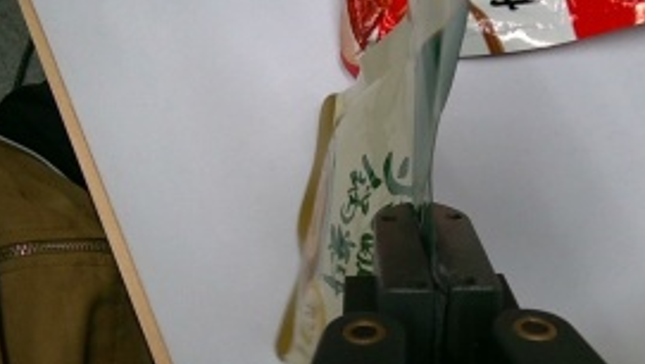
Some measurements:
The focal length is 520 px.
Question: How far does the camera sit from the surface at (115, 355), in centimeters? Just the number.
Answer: 27.3

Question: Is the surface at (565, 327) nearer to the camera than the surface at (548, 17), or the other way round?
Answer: surface at (565, 327)

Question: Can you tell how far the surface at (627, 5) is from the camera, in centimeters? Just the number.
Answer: 24.3

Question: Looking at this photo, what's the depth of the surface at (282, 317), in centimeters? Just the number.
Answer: 24.6

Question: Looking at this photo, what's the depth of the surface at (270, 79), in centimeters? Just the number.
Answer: 27.8

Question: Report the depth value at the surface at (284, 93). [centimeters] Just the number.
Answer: 27.5

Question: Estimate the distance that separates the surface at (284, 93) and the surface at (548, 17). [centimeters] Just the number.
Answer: 13.9

